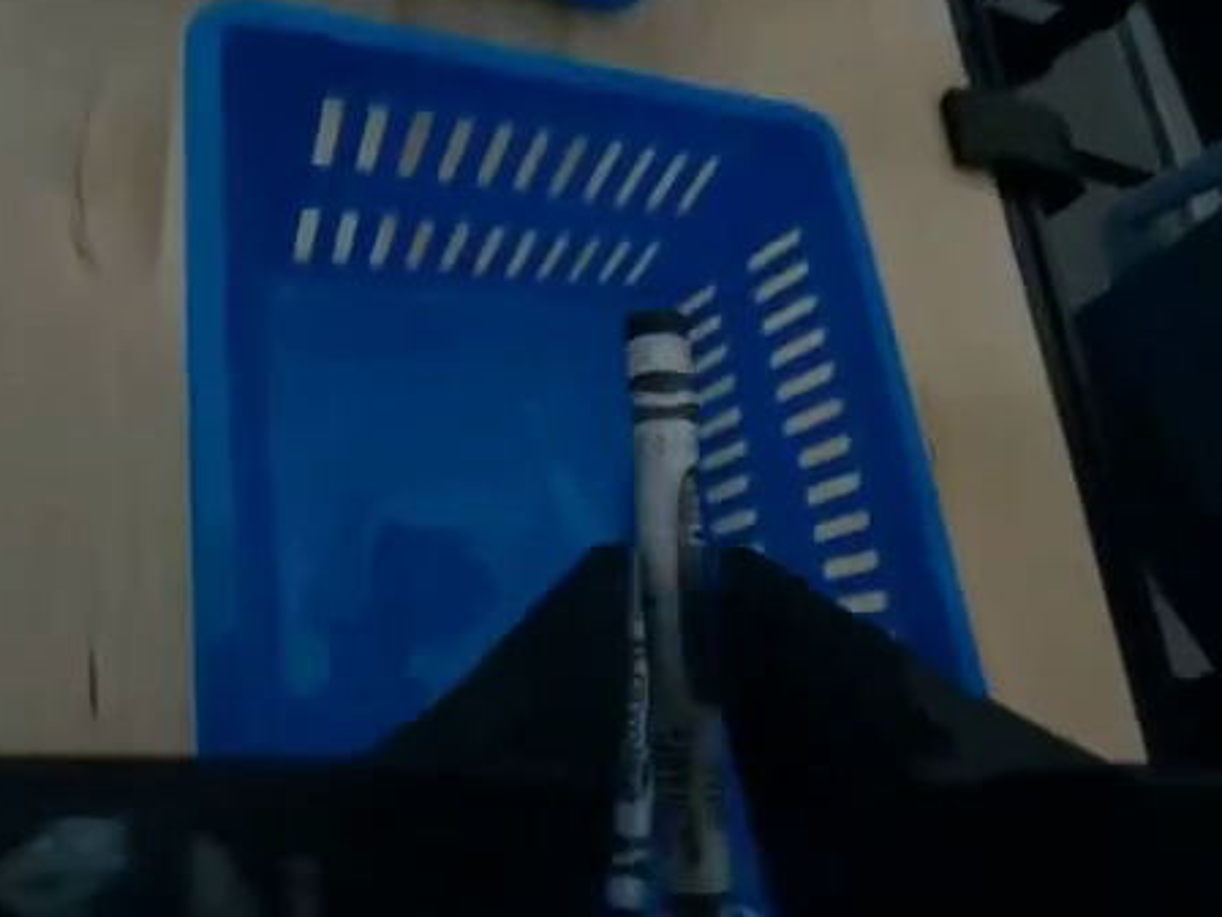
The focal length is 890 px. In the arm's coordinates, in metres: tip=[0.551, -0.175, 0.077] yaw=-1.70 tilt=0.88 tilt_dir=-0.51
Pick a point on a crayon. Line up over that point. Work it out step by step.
Crayon: pixel (659, 357)
Where the gripper would land: (677, 588)
Gap right in the image ≈ -0.007 m
Gap up in the image ≈ 0.026 m
Image right, in the arm's axes = (cos(yaw), sin(yaw)) = (cos(-1.70), sin(-1.70)) = (-0.129, -0.992)
Image up, in the arm's axes = (-sin(yaw), cos(yaw)) = (0.992, -0.129)
Move = gap right × image right + gap up × image up = -0.007 × (-0.129, -0.992) + 0.026 × (0.992, -0.129) = (0.027, 0.004) m
Target = tip + move = (0.551, -0.175) + (0.027, 0.004) = (0.578, -0.171) m
Length of the move = √(0.027² + 0.004²) = 0.027 m
Lined up before the move (within 0.02 m)? 0.027 ≥ 0.02, so no
